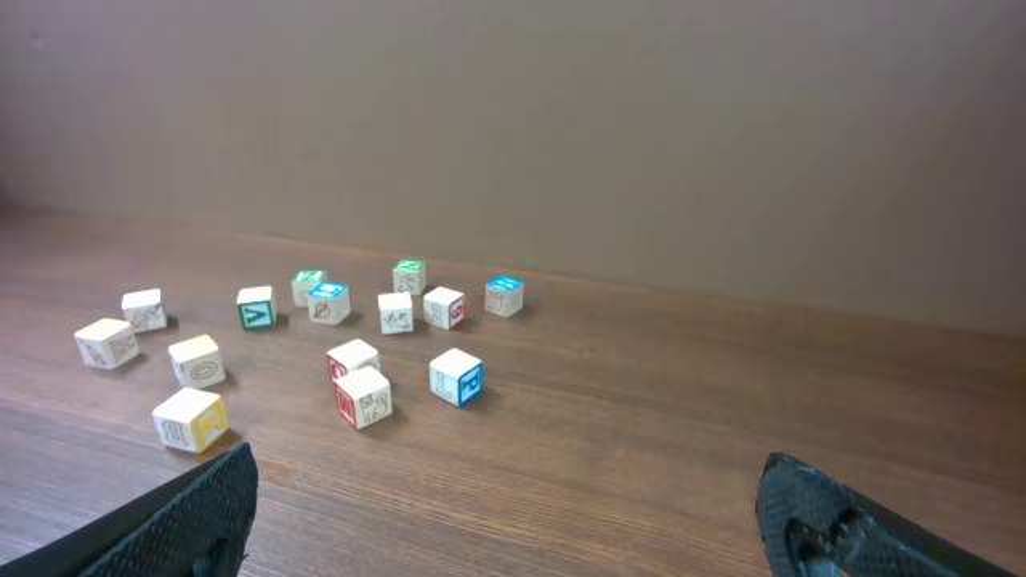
Compared with the blue-faced cube located at (457, 369), which side is the pale cube located at (189, 415) on in the image, left or right?
left
Is the blue-faced cube located at (457, 369) too wide to fit between gripper fingers opened all the way to 10 cm? (Y/N)
N
is the pale cube located at (189, 415) too wide for a gripper opening of 9.7 cm? (Y/N)
N
